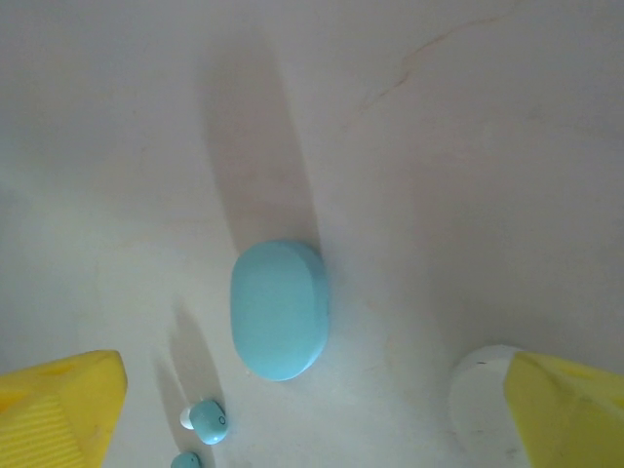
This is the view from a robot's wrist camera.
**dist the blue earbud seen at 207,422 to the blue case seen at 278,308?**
3.2 inches

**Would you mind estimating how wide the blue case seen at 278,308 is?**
1.7 inches

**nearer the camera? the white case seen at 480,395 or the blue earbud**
the white case

